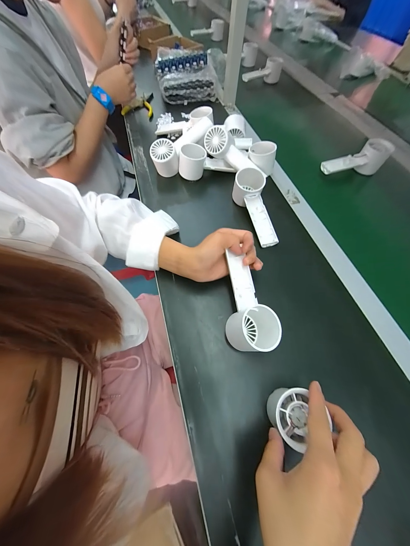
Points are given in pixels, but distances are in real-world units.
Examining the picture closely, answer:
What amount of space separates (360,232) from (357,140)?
0.287 m

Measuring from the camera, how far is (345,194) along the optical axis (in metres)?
0.540

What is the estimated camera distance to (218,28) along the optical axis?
96.4 centimetres

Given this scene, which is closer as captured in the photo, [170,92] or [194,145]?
[194,145]

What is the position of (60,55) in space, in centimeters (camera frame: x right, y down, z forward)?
(-38.2, -57.5, 52.9)

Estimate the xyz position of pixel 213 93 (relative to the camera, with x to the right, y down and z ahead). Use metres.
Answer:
(0.028, -0.567, 0.632)

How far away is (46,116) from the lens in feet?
1.433

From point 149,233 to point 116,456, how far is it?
33.8cm

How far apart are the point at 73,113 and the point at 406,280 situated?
99.8 cm

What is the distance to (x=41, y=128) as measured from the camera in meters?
0.435

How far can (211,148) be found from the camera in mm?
436

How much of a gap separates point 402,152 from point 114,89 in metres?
0.813

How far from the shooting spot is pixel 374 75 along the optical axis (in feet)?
2.544

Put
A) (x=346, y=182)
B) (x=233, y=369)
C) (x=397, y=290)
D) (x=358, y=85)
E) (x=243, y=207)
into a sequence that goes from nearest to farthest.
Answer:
(x=233, y=369) < (x=243, y=207) < (x=346, y=182) < (x=397, y=290) < (x=358, y=85)

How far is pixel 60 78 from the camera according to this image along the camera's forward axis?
46.8 cm

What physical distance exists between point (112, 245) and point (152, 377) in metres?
0.294

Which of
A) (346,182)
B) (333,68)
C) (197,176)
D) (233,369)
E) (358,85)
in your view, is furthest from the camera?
(333,68)

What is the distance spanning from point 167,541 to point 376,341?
0.611 meters

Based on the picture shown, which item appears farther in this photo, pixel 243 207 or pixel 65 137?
pixel 65 137

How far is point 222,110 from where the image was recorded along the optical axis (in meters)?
0.656

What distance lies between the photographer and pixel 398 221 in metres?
0.516

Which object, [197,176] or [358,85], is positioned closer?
[197,176]

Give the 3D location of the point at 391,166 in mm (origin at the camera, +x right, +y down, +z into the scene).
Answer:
(450, -258, 483)
